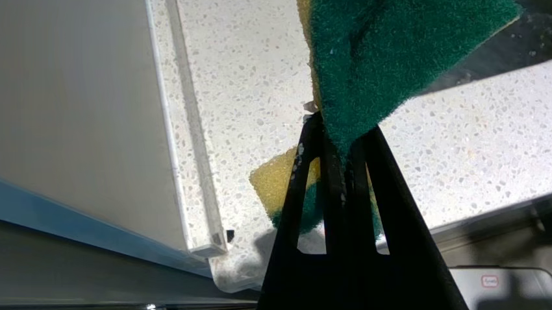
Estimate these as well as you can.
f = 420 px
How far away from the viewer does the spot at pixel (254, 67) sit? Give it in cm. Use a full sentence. From where the picture was taken, the spot at pixel (254, 67) is about 35.4 centimeters away.
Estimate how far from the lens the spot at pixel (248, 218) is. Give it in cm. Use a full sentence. Seen from the camera, the spot at pixel (248, 218) lies at a depth of 30.5 centimeters.
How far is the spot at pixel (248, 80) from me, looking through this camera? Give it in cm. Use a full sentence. The spot at pixel (248, 80) sits 35.0 centimeters from the camera.
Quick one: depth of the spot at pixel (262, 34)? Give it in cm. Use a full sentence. The spot at pixel (262, 34) appears at a camera distance of 36.6 centimeters.
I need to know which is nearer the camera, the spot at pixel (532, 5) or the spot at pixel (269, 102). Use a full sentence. Between the spot at pixel (269, 102) and the spot at pixel (532, 5), the nearer to the camera turns out to be the spot at pixel (269, 102).
